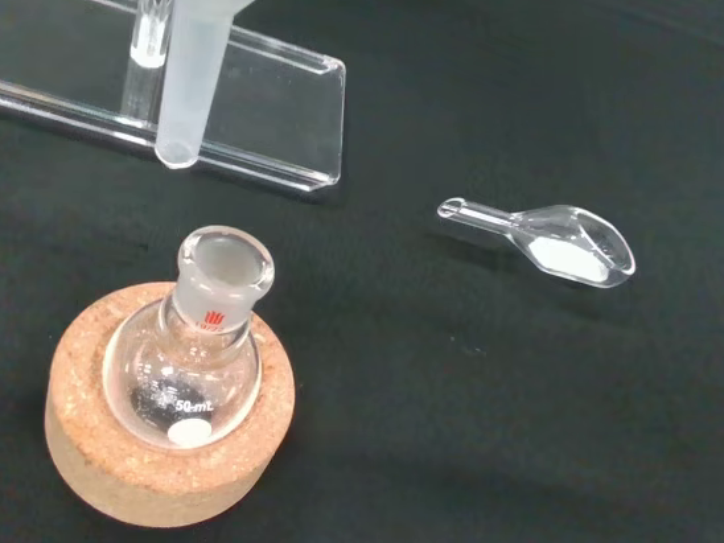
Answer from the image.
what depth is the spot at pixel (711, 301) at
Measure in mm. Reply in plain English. 443 millimetres, roughly.
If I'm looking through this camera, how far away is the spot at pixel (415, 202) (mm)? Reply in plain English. Maybe 403 millimetres.
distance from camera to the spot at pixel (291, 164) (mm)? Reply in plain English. I'd say 379 millimetres.
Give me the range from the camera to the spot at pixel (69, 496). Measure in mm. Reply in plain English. 258 millimetres.
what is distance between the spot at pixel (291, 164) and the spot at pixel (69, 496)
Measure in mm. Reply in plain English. Roughly 182 millimetres in a straight line.
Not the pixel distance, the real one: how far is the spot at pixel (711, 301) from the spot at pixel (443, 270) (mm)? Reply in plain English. Close to 164 millimetres.
